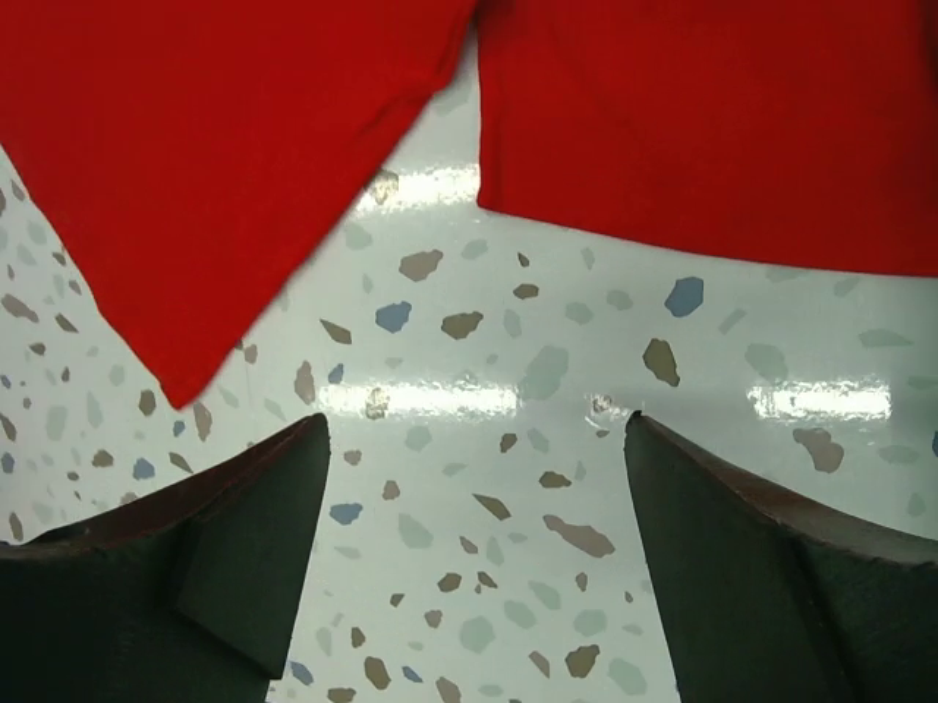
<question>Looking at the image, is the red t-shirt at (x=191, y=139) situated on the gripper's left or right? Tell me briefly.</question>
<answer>Should be left.</answer>
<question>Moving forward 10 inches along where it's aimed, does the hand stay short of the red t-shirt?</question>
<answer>No</answer>
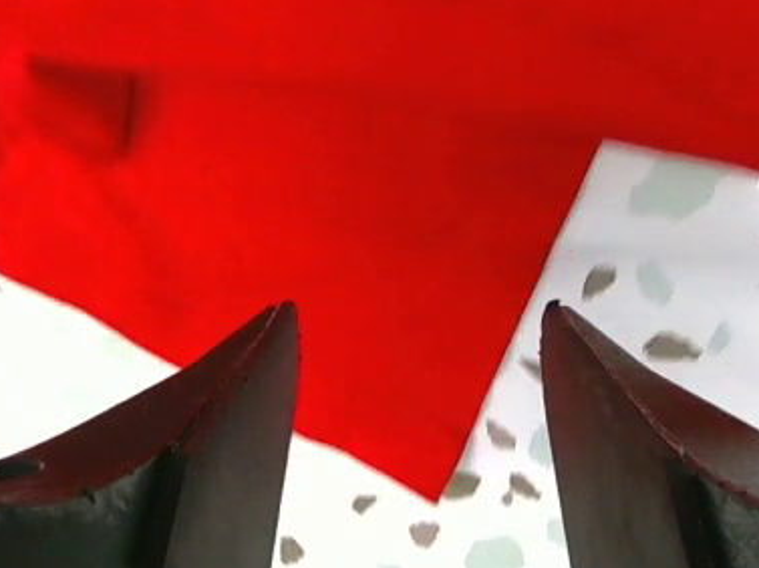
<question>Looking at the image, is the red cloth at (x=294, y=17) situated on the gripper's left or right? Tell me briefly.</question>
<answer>Should be left.</answer>
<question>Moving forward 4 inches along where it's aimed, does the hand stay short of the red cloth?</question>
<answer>No</answer>
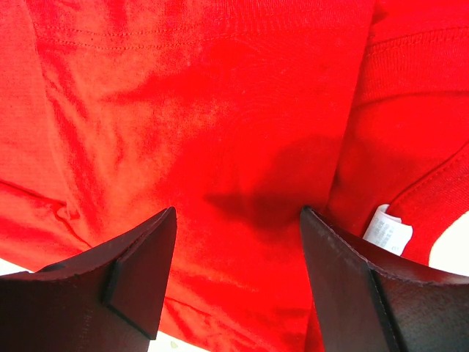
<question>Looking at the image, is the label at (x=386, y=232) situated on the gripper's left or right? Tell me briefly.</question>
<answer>Should be right.</answer>
